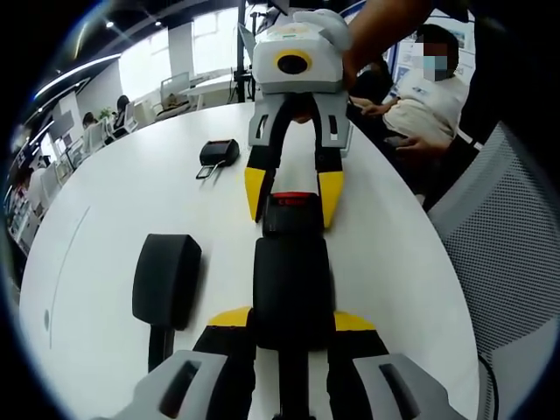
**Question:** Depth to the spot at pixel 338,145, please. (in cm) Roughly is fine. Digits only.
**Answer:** 14

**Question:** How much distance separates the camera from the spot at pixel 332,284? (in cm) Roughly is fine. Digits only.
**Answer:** 14

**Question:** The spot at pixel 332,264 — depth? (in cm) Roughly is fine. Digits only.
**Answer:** 15

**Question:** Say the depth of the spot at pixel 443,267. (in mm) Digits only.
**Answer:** 146

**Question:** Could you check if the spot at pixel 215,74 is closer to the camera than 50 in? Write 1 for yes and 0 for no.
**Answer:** 0

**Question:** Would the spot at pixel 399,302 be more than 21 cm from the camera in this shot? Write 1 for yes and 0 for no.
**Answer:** 0

